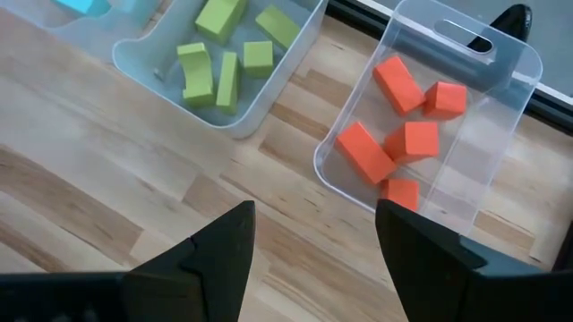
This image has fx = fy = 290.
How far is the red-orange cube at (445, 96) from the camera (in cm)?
31.4
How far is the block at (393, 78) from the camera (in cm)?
31.5
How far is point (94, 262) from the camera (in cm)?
30.6
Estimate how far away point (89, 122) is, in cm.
33.0
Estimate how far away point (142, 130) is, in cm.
32.9
